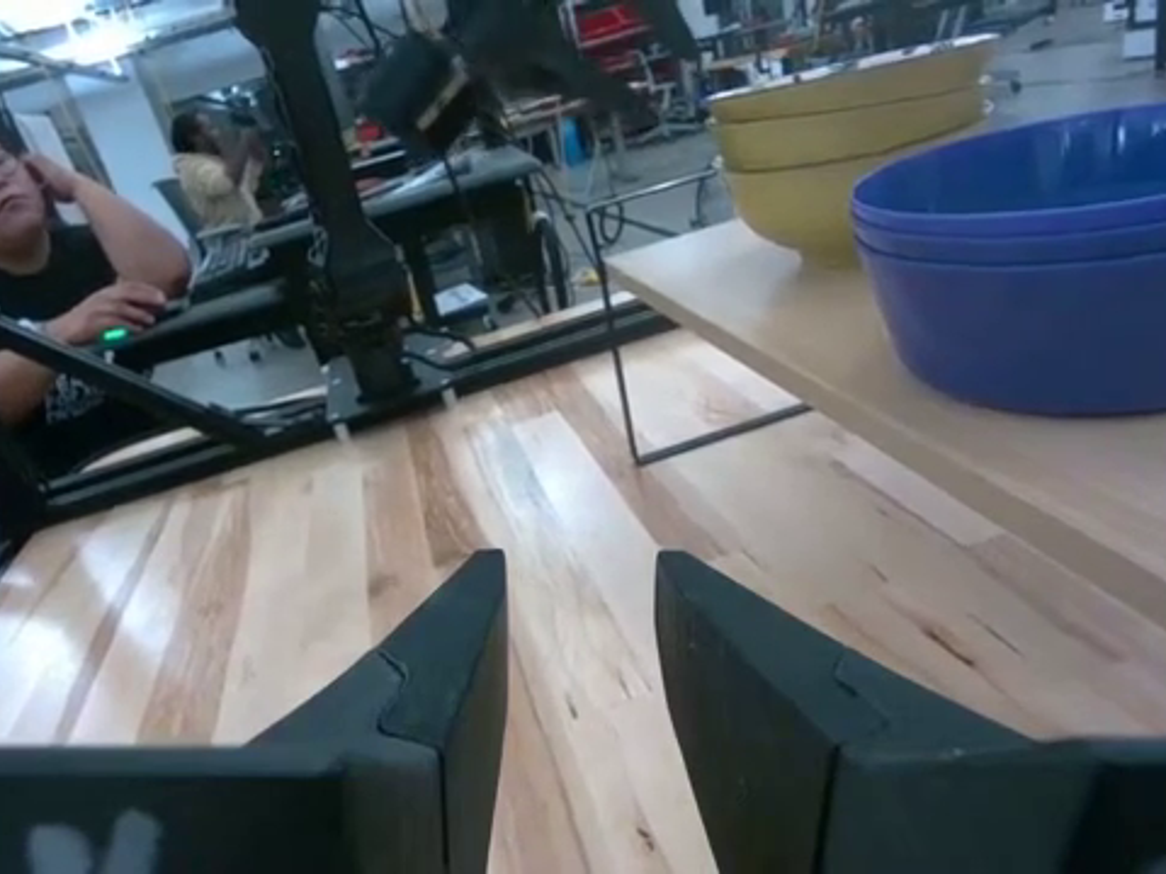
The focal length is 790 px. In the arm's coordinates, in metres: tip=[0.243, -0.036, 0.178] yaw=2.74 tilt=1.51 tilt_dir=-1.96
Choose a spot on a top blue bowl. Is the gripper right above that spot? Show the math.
Top blue bowl: at (1164, 161)
Going straight down, the gripper lands: below the image
Offset right in the image ~ 0.198 m
Offset up in the image ~ 0.164 m
Image right, in the arm's axes = (cos(yaw), sin(yaw)) = (cos(2.74), sin(2.74)) = (-0.920, 0.391)
Image up, in the arm's axes = (-sin(yaw), cos(yaw)) = (-0.391, -0.920)
Move = offset right * image right + offset up * image up = 0.198 * (-0.920, 0.391) + 0.164 * (-0.391, -0.920) = (-0.246, -0.073) m
New position = tip + move = (0.243, -0.036) + (-0.246, -0.073) = (-0.003, -0.109) m
Length of the move = sqrt((-0.246)**2 + (-0.073)**2) = 0.257 m
Lined up (within 0.02 m)? 0.257 >= 0.02, so no
